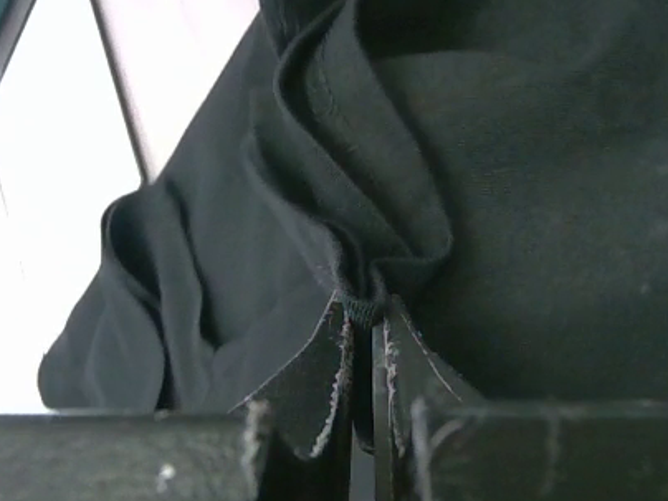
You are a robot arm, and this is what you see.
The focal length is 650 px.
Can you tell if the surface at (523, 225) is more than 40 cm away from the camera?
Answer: No.
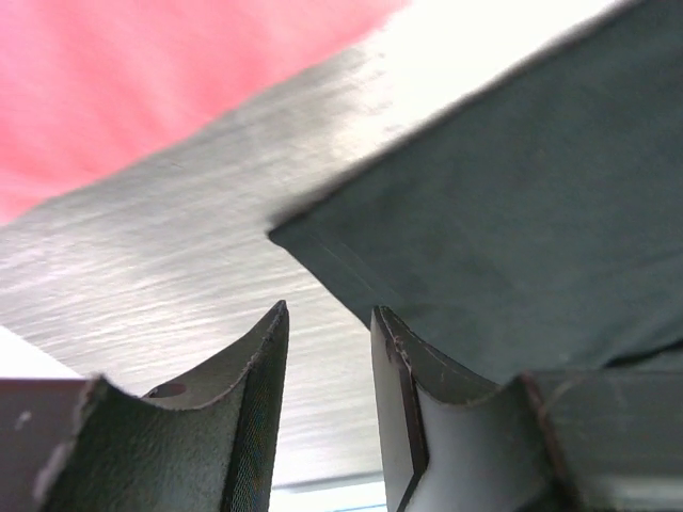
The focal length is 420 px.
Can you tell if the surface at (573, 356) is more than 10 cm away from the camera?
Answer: Yes.
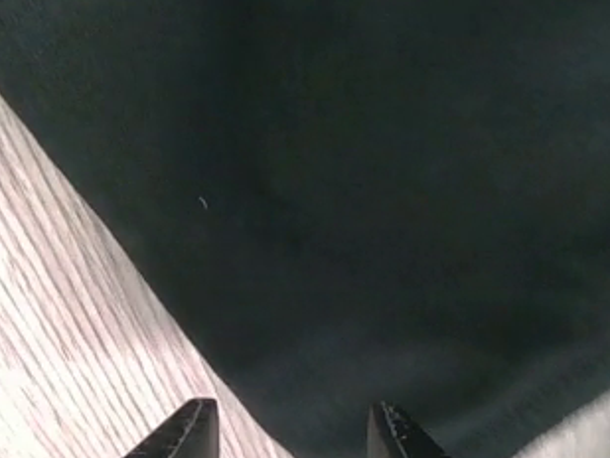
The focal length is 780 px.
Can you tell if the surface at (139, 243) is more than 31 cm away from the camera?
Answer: No.
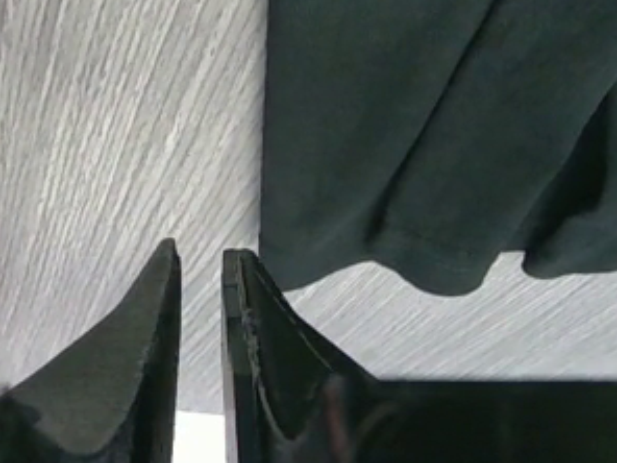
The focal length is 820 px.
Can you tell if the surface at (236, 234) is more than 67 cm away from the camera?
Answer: No.
